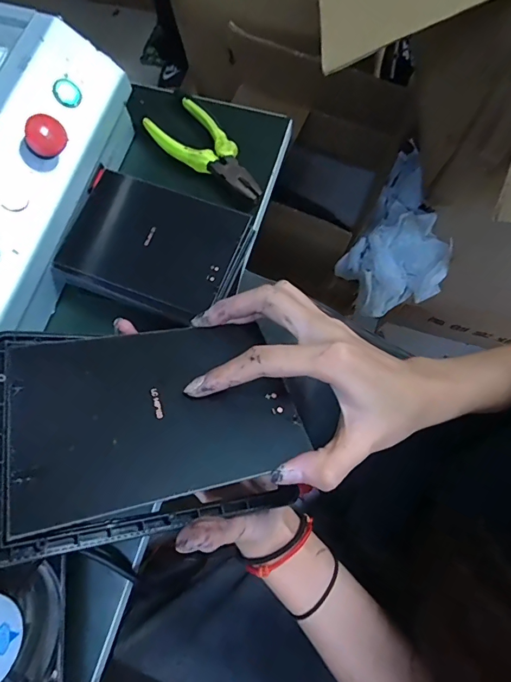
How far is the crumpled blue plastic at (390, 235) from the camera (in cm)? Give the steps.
Edges: (416, 147), (342, 279)
Real size across the line of sight ≈ 22.5 cm
Size in the image = √((416 − 342)² + (279 − 147)²) = 151 px
Focal length ≈ 420 px
Distance = focal length × real size ÷ size in the image = 420 × 22.5 ÷ 151 = 62.6 cm
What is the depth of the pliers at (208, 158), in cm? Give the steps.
Edges: (142, 119), (260, 196)
Real size across the line of sight ≈ 14.0 cm
Size in the image = √((260 − 142)² + (196 − 119)²) = 141 px
Distance = focal length × real size ÷ size in the image = 420 × 14.0 ÷ 141 = 41.7 cm
